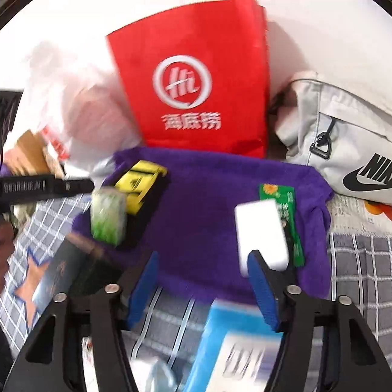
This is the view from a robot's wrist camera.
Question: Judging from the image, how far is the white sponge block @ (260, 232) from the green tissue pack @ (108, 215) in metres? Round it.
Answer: about 0.19m

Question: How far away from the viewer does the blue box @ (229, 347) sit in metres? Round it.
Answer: about 0.10m

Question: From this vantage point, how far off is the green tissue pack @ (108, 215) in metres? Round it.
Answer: about 0.22m

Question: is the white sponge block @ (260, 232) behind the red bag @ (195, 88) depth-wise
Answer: nope

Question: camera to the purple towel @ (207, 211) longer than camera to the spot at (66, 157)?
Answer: nope

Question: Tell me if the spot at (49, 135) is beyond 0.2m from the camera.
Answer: yep

